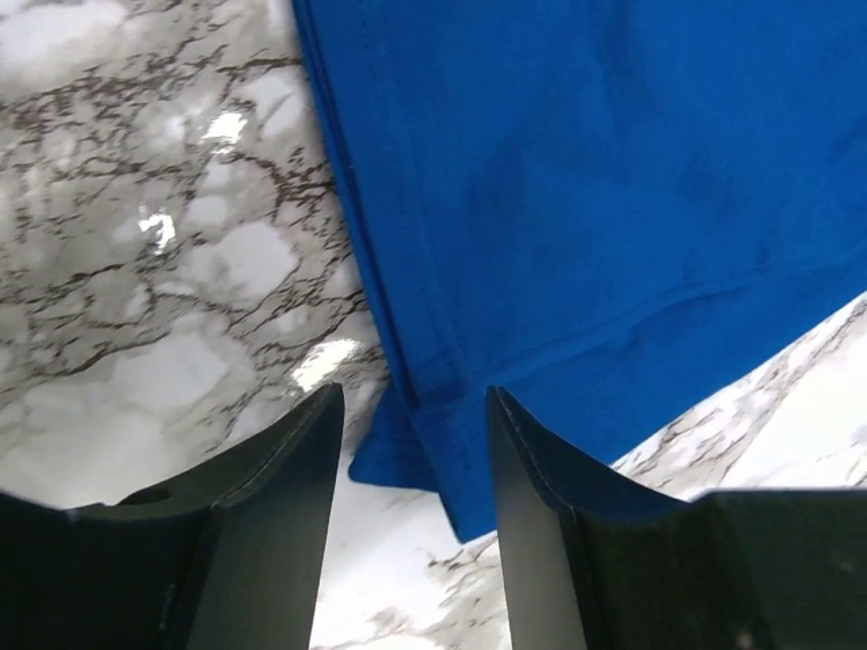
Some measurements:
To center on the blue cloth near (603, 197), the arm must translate right.
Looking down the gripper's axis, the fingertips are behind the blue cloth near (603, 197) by 5.4 cm.
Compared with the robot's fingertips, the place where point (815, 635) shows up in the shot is lower.
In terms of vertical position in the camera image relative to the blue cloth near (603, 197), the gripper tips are further down.
